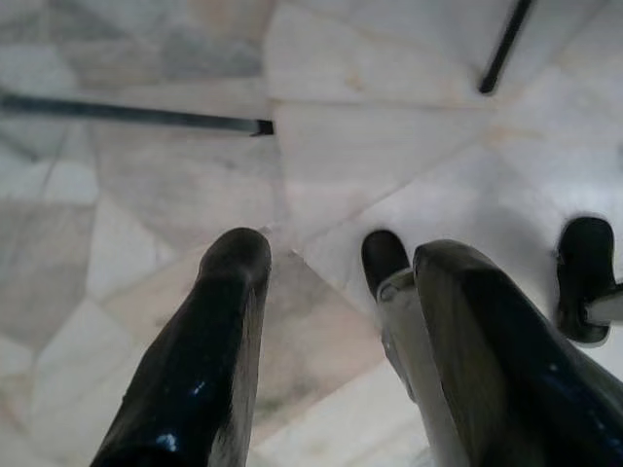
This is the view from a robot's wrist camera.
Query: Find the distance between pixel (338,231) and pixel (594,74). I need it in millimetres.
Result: 443 millimetres.
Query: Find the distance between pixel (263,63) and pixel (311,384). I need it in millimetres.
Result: 529 millimetres.
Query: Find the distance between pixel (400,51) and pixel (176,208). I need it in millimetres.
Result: 436 millimetres.
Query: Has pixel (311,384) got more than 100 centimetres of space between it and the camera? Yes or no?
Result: No.
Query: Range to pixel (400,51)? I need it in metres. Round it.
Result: 0.60 metres.
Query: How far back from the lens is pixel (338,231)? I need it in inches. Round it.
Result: 25 inches.
